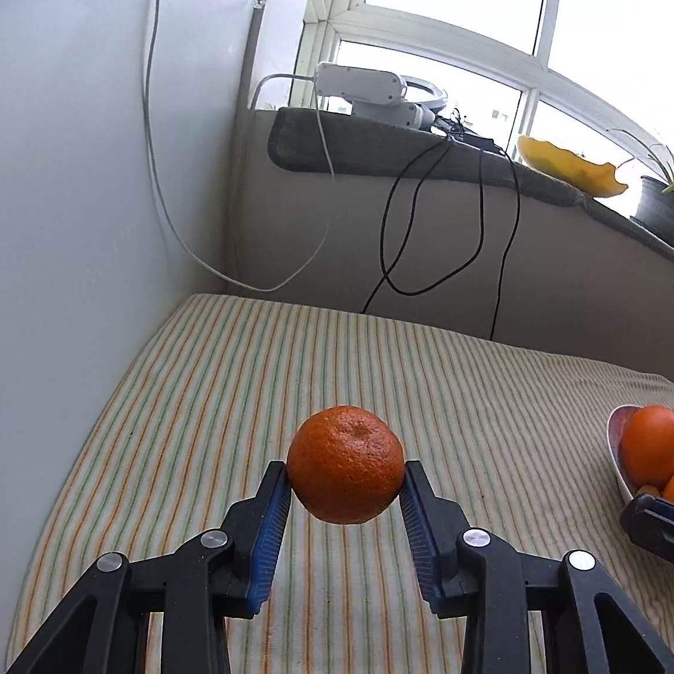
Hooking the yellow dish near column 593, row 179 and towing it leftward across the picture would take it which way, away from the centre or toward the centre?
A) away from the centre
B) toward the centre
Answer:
B
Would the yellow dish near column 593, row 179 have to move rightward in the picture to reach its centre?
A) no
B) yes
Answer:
A
